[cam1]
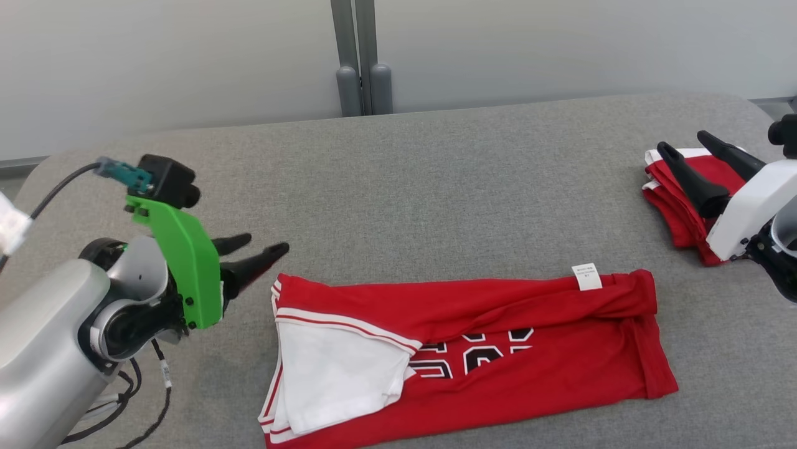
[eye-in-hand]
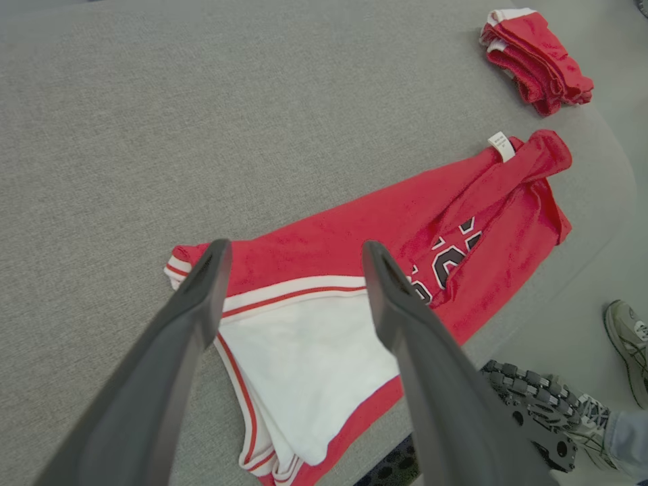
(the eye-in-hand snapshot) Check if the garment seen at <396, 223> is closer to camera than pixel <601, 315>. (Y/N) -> Y
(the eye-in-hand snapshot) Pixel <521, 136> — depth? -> around 44.6 cm
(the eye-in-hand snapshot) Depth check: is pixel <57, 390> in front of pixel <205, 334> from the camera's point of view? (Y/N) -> N
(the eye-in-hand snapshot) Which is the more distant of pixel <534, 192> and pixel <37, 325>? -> pixel <534, 192>
